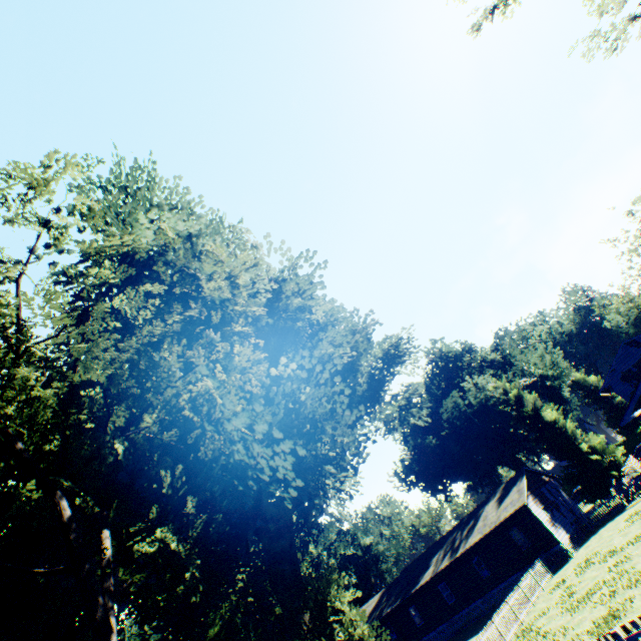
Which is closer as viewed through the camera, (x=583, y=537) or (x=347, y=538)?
(x=583, y=537)

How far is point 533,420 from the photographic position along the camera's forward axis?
36.1 m

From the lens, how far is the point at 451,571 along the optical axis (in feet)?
104

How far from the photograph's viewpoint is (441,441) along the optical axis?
152 ft

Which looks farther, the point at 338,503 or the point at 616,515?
the point at 616,515

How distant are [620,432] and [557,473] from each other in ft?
72.0

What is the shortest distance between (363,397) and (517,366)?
32.5 m

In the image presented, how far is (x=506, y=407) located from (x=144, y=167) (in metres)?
44.4

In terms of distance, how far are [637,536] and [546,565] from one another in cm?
940

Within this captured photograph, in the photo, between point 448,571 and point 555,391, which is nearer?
point 448,571

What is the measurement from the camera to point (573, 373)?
65.9 metres

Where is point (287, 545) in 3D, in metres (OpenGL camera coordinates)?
(-2.28, -15.73, -22.42)

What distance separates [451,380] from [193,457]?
49.0m

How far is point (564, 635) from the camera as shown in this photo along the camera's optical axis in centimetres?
1434

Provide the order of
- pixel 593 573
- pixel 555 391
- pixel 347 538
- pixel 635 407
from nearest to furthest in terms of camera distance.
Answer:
pixel 635 407
pixel 593 573
pixel 555 391
pixel 347 538

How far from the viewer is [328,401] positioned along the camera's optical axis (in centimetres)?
1966

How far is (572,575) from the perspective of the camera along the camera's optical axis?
21.4 m

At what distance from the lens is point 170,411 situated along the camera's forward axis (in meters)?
12.2

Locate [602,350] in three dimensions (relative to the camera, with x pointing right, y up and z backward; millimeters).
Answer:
(69165, -7248, -78625)

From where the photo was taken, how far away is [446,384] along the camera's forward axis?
5472 centimetres

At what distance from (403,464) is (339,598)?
31583mm

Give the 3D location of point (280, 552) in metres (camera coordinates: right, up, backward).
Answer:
(-2.71, -15.86, -21.92)

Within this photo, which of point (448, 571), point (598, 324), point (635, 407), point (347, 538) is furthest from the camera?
point (598, 324)
